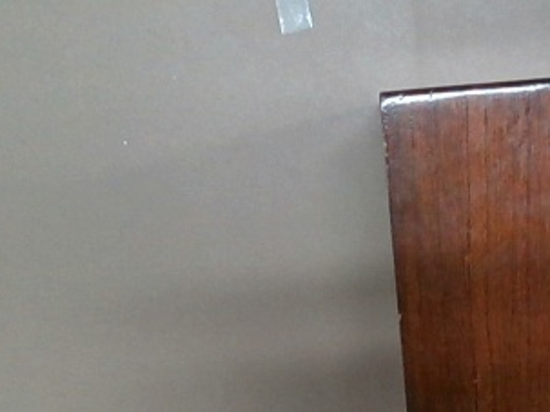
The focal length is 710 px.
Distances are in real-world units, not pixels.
distance between the point at x=396, y=100 and the point at x=111, y=211:
314 mm
true distance the point at x=57, y=155 to the point at x=385, y=372:
315 mm
Euclidean distance the point at x=215, y=363 to the point at x=463, y=173:
323 mm
the point at x=385, y=372 range from camera:
570 mm
the point at x=463, y=173 depth estimate:
339 mm
the point at x=396, y=100 distance to camera:
341 mm
